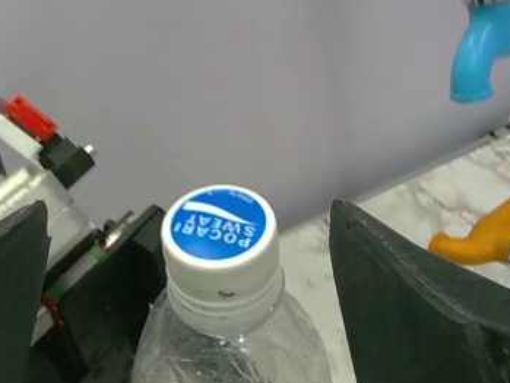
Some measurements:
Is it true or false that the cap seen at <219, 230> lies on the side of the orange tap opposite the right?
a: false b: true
b
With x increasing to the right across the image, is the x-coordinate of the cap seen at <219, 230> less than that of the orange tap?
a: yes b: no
a
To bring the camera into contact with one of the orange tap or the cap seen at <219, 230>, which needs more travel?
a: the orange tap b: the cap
a
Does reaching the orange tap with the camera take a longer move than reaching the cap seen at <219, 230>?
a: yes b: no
a
